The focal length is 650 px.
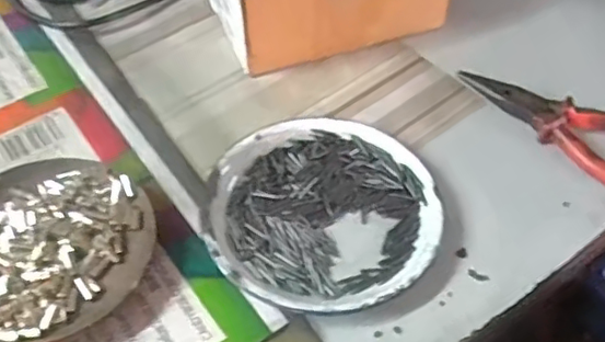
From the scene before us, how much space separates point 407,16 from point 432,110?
0.235 ft

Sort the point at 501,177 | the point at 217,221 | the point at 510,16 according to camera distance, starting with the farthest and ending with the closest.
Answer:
the point at 510,16
the point at 501,177
the point at 217,221

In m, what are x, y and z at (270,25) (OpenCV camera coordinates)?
(-0.021, -0.095, 0.432)

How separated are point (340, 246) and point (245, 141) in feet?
0.294

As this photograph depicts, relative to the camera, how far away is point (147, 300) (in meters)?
0.346

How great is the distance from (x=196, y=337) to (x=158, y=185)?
10.5cm

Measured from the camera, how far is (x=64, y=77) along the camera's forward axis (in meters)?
0.457

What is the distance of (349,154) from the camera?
40.4 centimetres

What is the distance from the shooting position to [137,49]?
18.88 inches

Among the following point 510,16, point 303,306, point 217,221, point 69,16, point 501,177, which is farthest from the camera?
point 510,16

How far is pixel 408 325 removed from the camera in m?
0.342

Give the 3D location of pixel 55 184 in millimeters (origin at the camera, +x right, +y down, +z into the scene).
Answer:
(-141, 8, 377)

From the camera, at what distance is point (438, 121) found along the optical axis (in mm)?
433

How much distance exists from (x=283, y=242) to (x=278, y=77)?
15.3cm

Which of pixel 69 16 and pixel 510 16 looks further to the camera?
pixel 510 16

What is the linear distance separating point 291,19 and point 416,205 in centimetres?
15.0

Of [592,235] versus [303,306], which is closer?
[303,306]

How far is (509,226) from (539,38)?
0.701 ft

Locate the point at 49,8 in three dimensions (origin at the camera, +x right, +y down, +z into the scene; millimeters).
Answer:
(-193, -124, 508)

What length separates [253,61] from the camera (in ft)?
1.491

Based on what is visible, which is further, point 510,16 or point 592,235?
point 510,16

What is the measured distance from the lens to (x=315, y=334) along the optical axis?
334 millimetres

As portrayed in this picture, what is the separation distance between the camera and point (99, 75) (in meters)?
0.459
